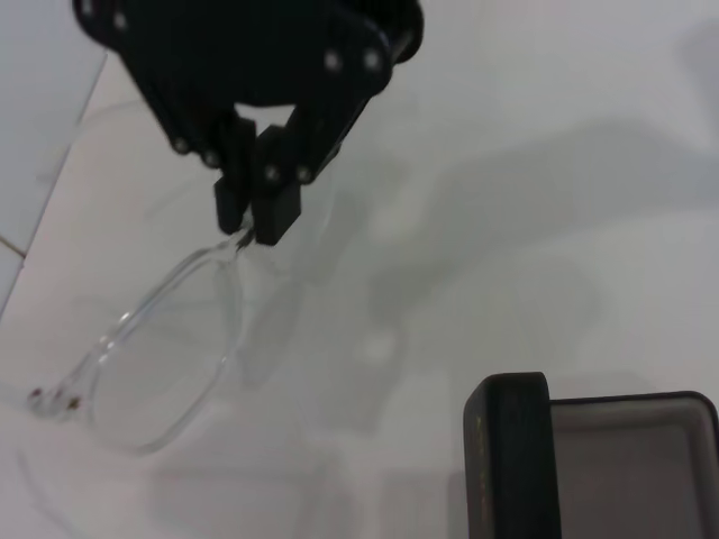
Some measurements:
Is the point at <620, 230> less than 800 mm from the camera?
Yep.

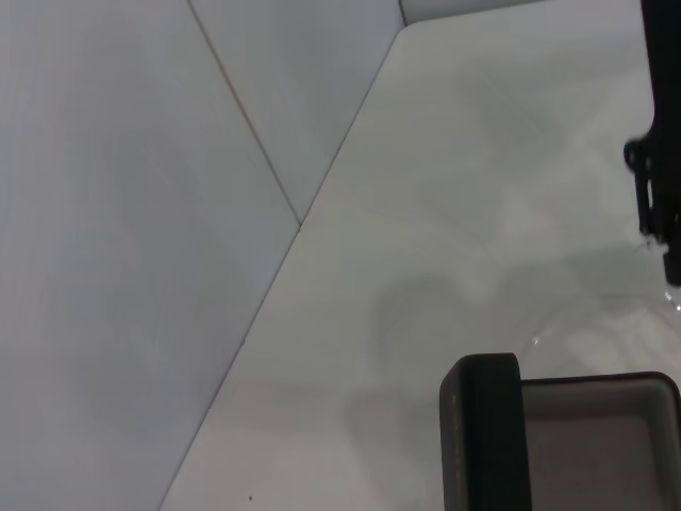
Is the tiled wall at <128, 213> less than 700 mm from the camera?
Yep.

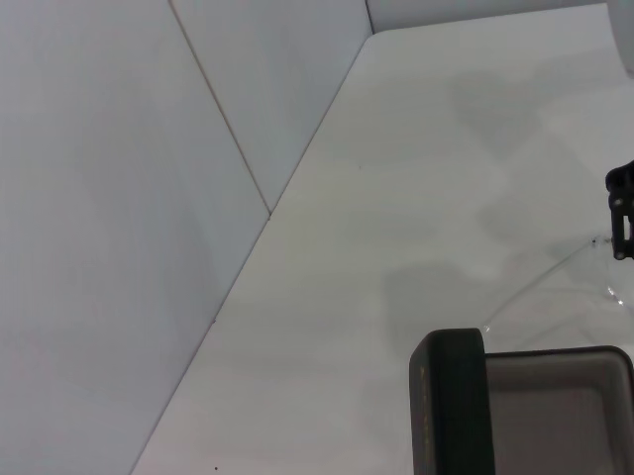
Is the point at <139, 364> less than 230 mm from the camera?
Nope.

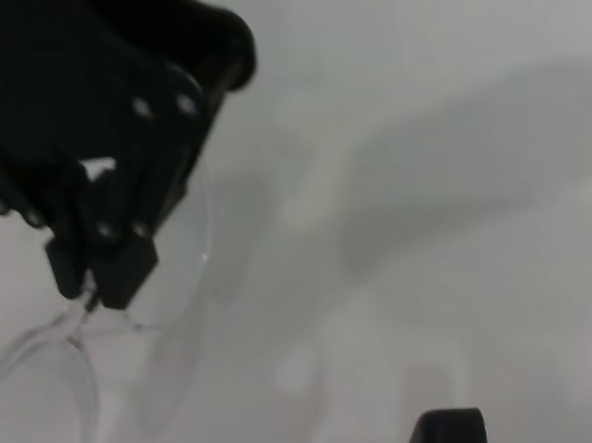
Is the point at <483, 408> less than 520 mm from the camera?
Yep.

